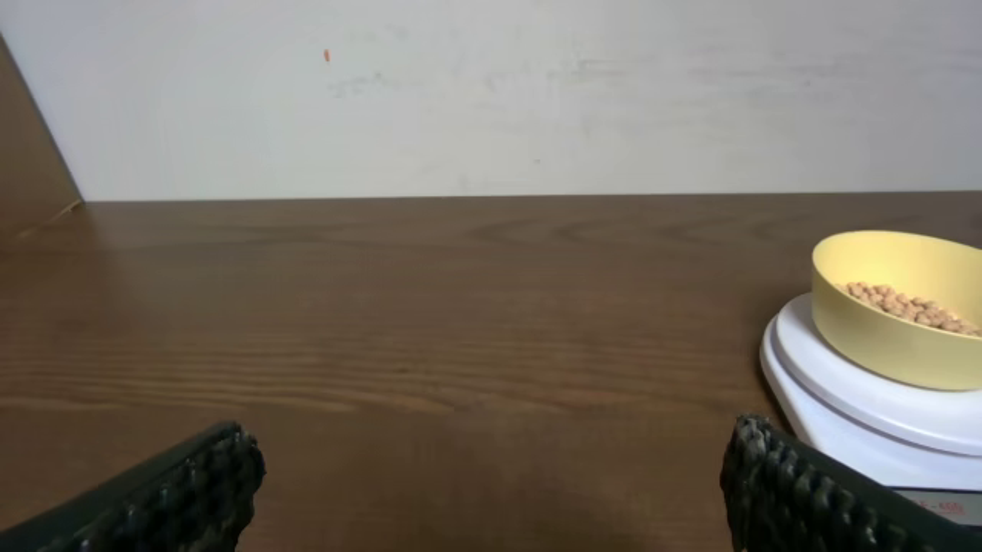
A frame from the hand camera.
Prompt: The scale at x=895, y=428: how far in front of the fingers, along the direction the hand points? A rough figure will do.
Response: Approximately 0.12 m

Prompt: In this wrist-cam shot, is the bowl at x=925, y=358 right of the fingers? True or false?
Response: True

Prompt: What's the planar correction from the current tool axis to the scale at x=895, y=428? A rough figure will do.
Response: Right by 0.21 m, down by 0.11 m

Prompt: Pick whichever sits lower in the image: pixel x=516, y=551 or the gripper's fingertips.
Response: Pixel x=516, y=551

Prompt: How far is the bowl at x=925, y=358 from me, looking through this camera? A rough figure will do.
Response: Approximately 0.26 m

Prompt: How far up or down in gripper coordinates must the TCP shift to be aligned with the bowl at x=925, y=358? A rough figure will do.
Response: Down by 0.08 m

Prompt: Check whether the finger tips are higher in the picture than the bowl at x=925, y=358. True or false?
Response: False

